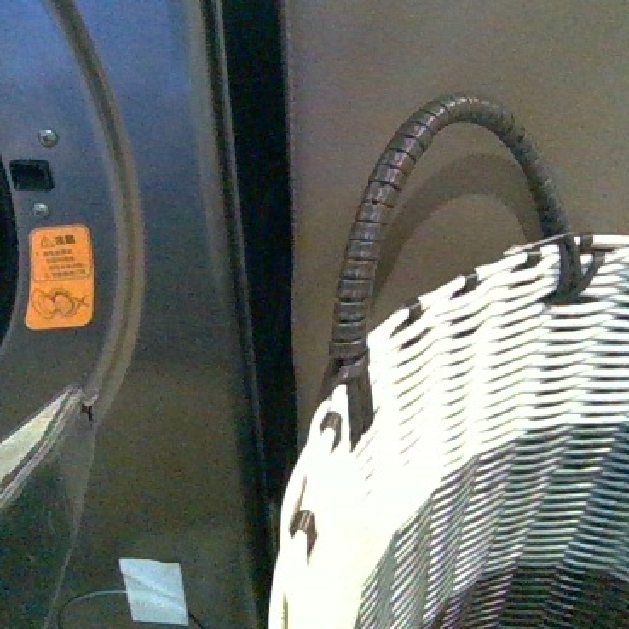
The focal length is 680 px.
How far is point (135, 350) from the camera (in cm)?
35.2
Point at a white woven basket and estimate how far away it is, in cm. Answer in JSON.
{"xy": [505, 423], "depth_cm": 34.8}
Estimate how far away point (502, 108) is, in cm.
27.0
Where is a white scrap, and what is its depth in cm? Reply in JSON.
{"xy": [155, 590], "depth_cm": 44.7}
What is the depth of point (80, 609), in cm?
46.5
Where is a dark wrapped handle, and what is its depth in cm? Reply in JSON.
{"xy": [384, 181], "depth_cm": 23.0}
